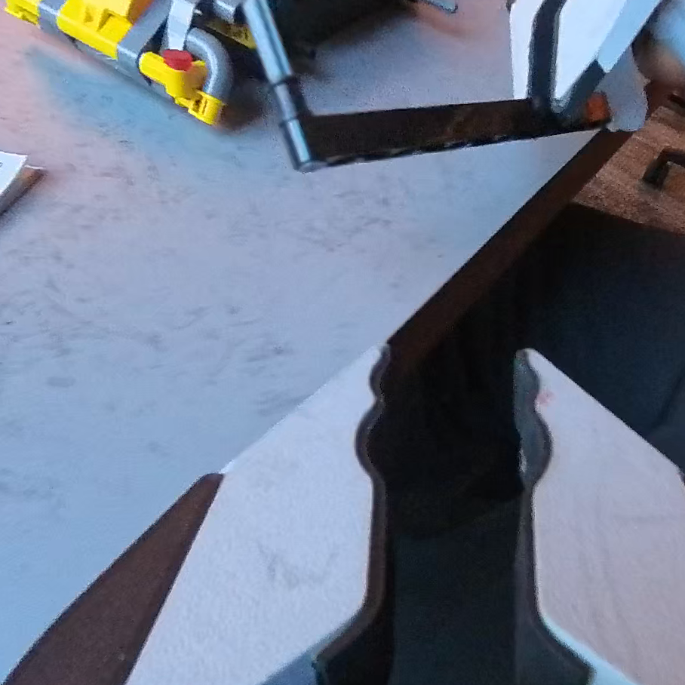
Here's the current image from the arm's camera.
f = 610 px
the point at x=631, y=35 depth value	15.4 centimeters
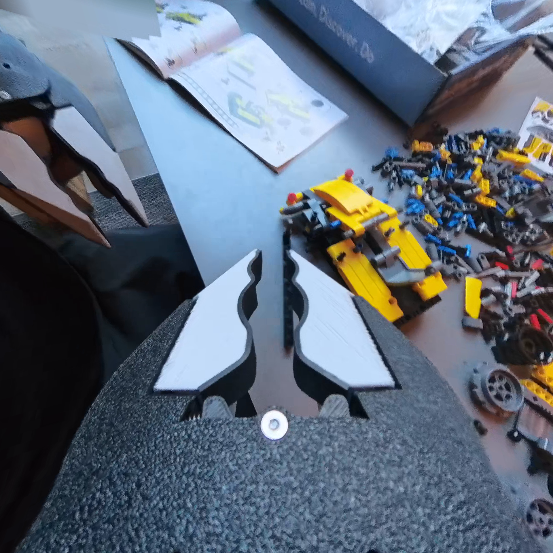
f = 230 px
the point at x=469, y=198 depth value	25.1 centimeters
